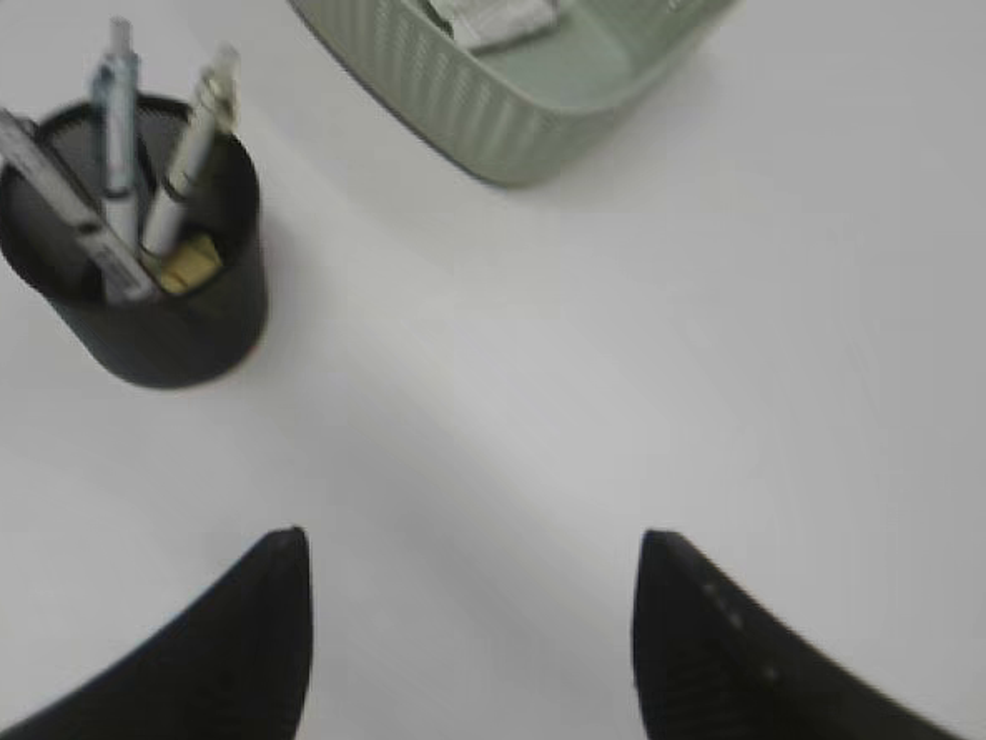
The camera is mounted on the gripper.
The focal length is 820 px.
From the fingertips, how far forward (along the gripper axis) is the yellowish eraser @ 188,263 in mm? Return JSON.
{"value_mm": 217}
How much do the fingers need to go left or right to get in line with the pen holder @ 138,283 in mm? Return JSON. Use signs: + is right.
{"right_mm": -118}
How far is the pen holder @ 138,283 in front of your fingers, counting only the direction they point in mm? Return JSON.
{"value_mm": 189}
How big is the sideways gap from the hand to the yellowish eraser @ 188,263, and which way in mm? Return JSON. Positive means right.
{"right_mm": -109}
